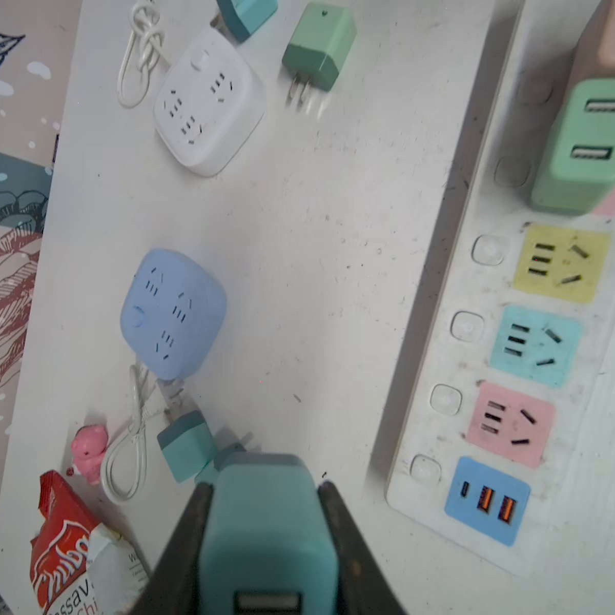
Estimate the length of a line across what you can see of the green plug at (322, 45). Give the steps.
True span ≈ 4.4 cm
Edges: (293, 33), (346, 55)
Span in the image = √((346 - 293)² + (55 - 33)²) = 57 px
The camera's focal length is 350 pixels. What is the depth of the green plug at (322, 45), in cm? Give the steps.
Distance = focal length · true span / span in the image = 350 · 4.4 / 57 = 27.0 cm
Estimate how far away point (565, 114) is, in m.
0.145
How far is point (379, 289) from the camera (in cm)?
25.2
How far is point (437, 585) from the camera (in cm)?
22.7
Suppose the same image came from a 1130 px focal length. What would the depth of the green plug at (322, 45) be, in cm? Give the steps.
Distance = focal length · true span / span in the image = 1130 · 4.4 / 57 = 87.2 cm
